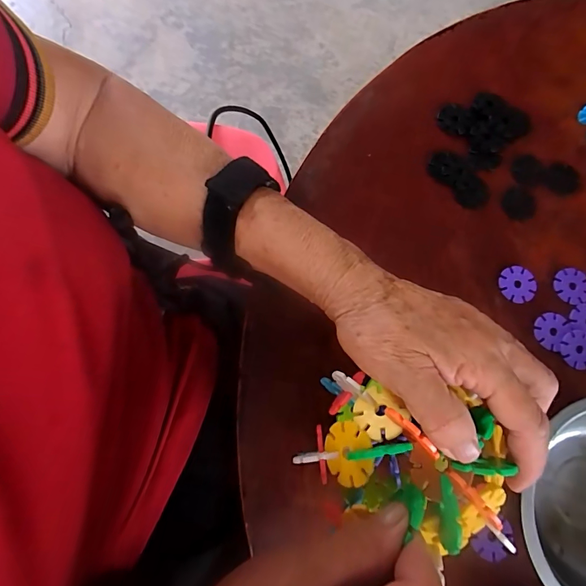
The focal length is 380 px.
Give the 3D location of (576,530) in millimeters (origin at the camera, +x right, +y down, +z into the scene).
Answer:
(213, 177, 279)

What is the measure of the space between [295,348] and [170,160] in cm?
16.3

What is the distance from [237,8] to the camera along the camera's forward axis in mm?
988

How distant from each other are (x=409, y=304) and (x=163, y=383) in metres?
0.186

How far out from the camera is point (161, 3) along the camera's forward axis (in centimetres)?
98.6

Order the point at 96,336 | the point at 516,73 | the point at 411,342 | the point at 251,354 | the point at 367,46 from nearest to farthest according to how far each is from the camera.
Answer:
the point at 411,342 < the point at 96,336 < the point at 251,354 < the point at 516,73 < the point at 367,46

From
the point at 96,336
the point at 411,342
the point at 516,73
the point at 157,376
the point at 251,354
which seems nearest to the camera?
the point at 411,342

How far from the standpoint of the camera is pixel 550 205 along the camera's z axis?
0.327 meters

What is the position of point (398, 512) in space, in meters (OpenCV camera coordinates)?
(0.050, 0.100, 0.179)

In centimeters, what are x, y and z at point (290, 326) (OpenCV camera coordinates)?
(0.0, 2.6, 30.6)

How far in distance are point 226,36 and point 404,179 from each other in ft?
2.890

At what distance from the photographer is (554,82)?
1.131 ft

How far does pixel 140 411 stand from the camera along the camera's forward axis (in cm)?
24.8

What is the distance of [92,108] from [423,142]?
26.6 cm

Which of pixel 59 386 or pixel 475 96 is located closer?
pixel 59 386

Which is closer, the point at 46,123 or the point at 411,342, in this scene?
the point at 411,342

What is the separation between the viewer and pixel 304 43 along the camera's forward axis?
96.8 cm

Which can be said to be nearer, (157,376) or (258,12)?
(157,376)

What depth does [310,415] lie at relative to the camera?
11.82 inches

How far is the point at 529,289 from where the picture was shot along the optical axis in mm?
313

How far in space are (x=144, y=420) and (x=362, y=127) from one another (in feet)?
0.971

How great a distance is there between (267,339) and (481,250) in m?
0.200

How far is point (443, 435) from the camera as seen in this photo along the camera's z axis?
6.53 inches
